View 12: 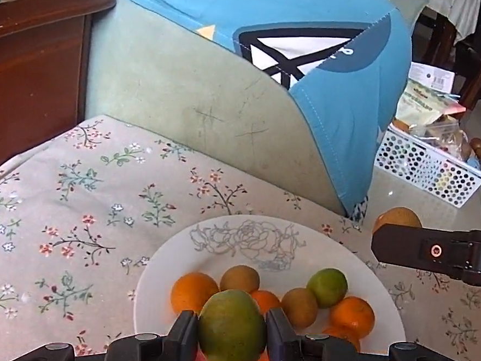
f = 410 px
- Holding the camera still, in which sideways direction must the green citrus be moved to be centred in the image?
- left
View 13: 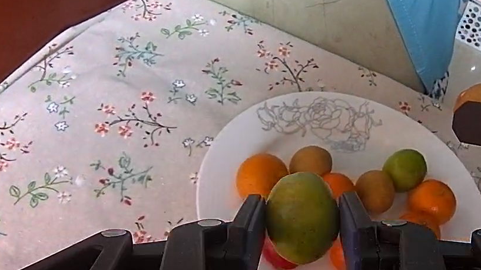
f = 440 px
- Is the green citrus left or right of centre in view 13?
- right
